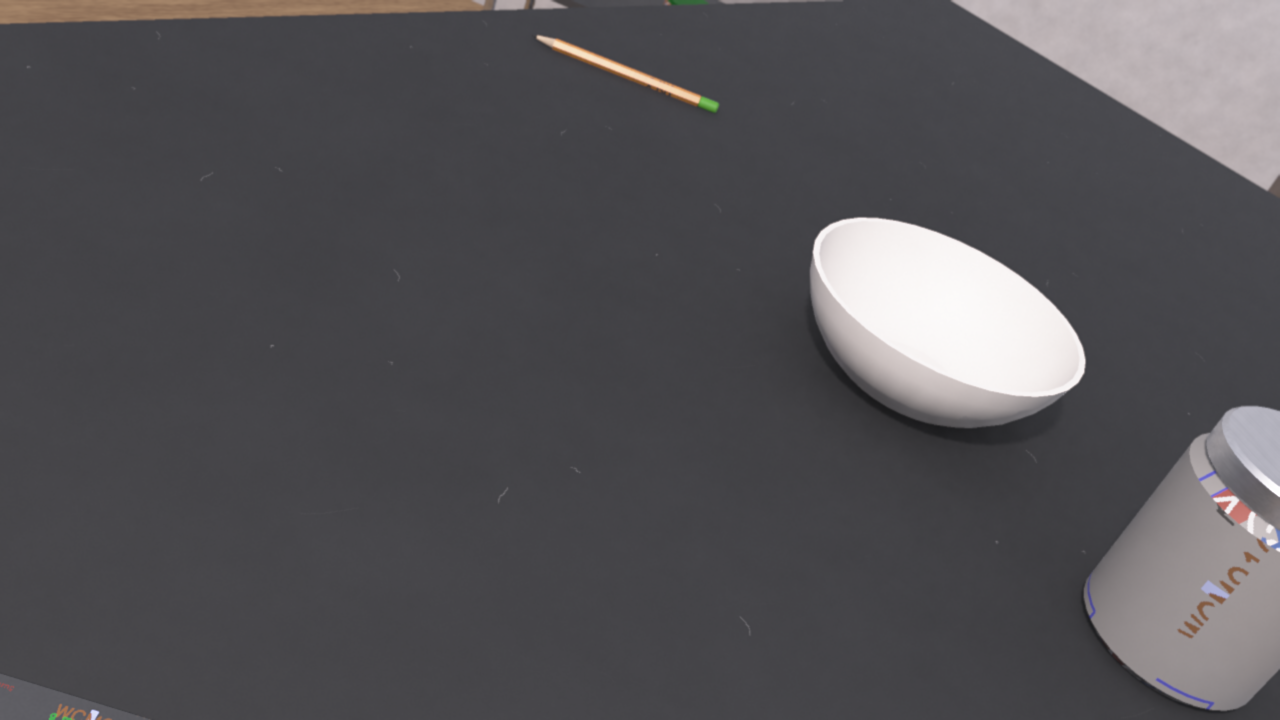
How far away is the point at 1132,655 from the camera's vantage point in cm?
52.3

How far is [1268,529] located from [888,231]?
276 millimetres

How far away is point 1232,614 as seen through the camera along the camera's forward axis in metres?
0.492

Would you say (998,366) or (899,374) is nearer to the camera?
(899,374)

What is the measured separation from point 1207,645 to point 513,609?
0.286m

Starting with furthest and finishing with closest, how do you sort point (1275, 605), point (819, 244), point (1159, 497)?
point (819, 244), point (1159, 497), point (1275, 605)

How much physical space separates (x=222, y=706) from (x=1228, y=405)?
2.099 ft

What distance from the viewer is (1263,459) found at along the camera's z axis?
1.592ft

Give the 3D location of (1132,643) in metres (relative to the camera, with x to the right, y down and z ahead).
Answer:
(0.210, 0.121, 0.523)

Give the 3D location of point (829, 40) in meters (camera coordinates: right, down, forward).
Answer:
(0.169, -0.284, 1.090)

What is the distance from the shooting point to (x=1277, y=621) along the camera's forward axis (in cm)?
48.9

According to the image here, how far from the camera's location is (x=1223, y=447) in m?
0.493

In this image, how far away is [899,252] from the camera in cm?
69.9

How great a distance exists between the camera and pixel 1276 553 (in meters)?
0.474

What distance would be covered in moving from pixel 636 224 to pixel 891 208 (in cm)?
22.3

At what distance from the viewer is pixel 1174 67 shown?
292.8 centimetres
